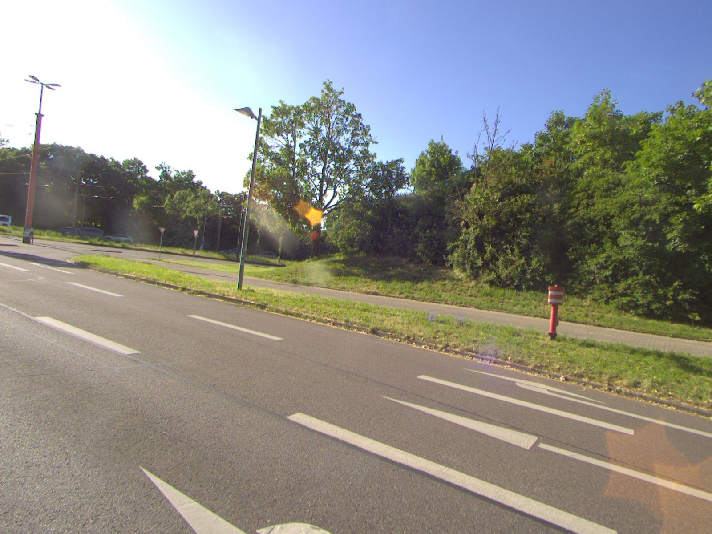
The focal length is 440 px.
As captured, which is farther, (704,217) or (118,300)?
(704,217)

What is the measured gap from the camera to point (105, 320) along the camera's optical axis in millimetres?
8450

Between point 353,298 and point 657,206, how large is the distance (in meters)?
11.3

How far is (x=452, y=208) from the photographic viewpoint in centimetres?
2311

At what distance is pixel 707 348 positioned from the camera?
11.1 m

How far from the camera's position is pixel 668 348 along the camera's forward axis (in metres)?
10.4

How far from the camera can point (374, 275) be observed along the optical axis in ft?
74.9

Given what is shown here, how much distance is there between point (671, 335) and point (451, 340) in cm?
804

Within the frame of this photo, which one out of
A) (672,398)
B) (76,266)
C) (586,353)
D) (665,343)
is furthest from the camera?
(76,266)

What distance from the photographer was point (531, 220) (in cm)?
1909

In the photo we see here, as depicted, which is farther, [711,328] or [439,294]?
[439,294]

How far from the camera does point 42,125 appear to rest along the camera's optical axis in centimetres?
3677

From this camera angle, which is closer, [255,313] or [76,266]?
[255,313]

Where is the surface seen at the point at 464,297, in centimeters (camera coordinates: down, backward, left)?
(122, -1782, -447)

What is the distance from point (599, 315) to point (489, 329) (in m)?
6.40

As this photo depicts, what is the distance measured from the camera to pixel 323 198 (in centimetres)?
3151

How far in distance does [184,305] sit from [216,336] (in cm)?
428

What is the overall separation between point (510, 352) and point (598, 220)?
10858 mm

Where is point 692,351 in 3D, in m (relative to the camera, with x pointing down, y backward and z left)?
(1.99, -10.48, -8.29)

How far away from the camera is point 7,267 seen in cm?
1612

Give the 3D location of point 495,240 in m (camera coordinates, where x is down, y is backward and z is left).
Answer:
(-1.19, -19.99, -6.45)

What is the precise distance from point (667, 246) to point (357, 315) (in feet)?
36.6

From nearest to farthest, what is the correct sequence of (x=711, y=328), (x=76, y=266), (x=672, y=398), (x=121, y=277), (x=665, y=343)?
(x=672, y=398) → (x=665, y=343) → (x=711, y=328) → (x=121, y=277) → (x=76, y=266)
